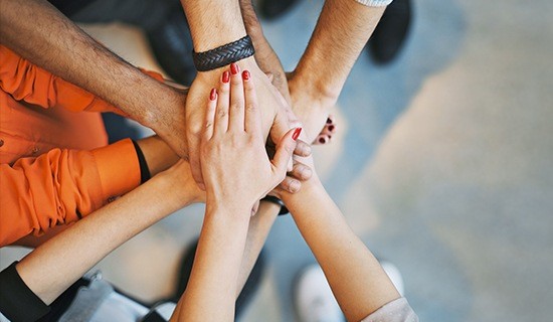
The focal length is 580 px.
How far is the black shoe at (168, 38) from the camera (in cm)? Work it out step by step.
Edges: (167, 15), (190, 84)
Actual size parallel to the image plane ≈ 16.0 cm
Size in the image = sqrt((190 - 167)^2 + (84 - 15)^2) = 73 px
Depth = focal length * actual size / size in the image = 580 * 16.0 / 73 = 127.1 cm
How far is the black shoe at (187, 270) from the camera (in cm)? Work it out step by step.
Edges: (179, 261), (258, 287)
Actual size parallel to the image plane ≈ 17.6 cm
Size in the image = sqrt((258 - 179)^2 + (287 - 261)^2) = 83 px
Depth = focal length * actual size / size in the image = 580 * 17.6 / 83 = 123.0 cm
